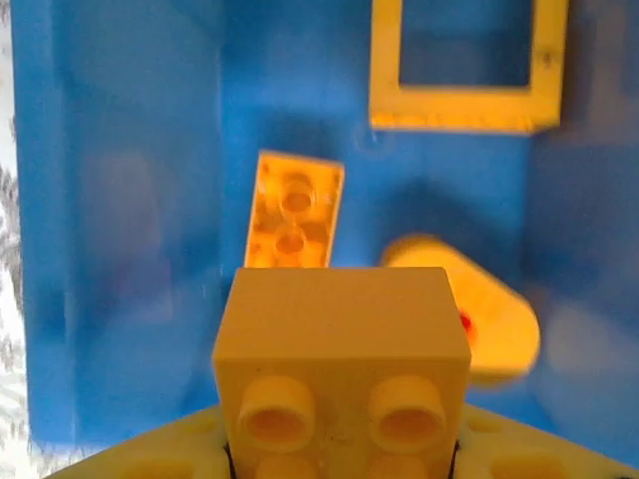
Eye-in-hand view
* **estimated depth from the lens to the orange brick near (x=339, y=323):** 6.8 cm
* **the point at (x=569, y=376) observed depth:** 15.3 cm
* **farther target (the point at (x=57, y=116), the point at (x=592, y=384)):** the point at (x=592, y=384)
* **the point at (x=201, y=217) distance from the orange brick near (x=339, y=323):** 12.8 cm
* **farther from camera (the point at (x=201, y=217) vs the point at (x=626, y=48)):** the point at (x=201, y=217)
